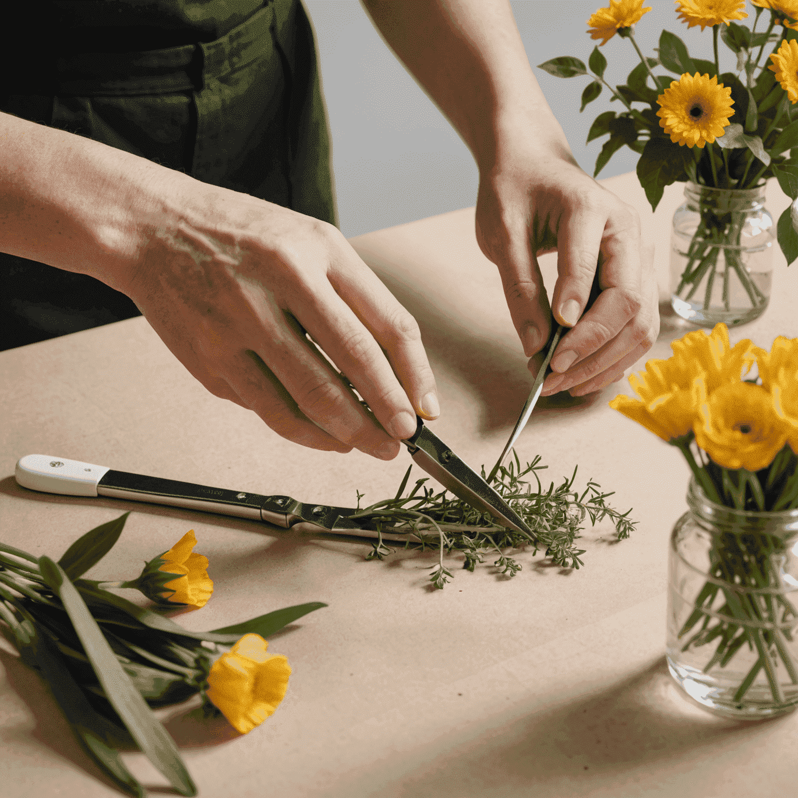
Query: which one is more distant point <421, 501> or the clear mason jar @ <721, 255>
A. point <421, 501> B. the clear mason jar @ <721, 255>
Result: B
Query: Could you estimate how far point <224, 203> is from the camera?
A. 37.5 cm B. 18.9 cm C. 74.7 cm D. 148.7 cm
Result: C
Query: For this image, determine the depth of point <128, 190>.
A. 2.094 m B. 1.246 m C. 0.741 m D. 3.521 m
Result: C
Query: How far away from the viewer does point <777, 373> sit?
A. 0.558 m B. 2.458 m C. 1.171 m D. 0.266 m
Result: A
